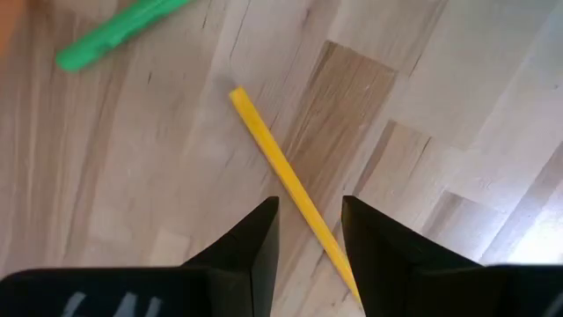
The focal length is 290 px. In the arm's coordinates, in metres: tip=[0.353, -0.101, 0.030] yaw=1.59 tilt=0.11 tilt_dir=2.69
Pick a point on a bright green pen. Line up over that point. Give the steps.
Bright green pen: at (124, 34)
Going straight down, the gripper lands at: (303, 175)
Gap right in the image ≈ -0.079 m
Gap up in the image ≈ 0.067 m
Image right, in the arm's axes = (cos(yaw), sin(yaw)) = (cos(1.59), sin(1.59)) = (-0.019, 1.000)
Image up, in the arm's axes = (-sin(yaw), cos(yaw)) = (-1.000, -0.019)
Move = gap right × image right + gap up × image up = -0.079 × (-0.019, 1.000) + 0.067 × (-1.000, -0.019) = (-0.065, -0.080) m
Target = tip + move = (0.353, -0.101) + (-0.065, -0.080) = (0.288, -0.181) m
Distance to move = √((-0.065)² + (-0.080)²) = 0.103 m
Lined up before moving (within 0.02 m)? 0.103 ≥ 0.02, so no
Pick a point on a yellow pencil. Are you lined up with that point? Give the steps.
Yellow pencil: at (295, 188)
Going straight down, the gripper lands at: (303, 175)
Gap right in the image ≈ -0.005 m
Gap up in the image ≈ -0.006 m
Image right, in the arm's axes = (cos(yaw), sin(yaw)) = (cos(1.59), sin(1.59)) = (-0.019, 1.000)
Image up, in the arm's axes = (-sin(yaw), cos(yaw)) = (-1.000, -0.019)
Move = gap right × image right + gap up × image up = -0.005 × (-0.019, 1.000) + (-0.006) × (-1.000, -0.019) = (0.006, -0.005) m
Target = tip + move = (0.353, -0.101) + (0.006, -0.005) = (0.359, -0.106) m
Distance to move = √(0.006² + (-0.005)²) = 0.008 m
Lined up (within 0.02 m)? 0.008 < 0.02, so yes
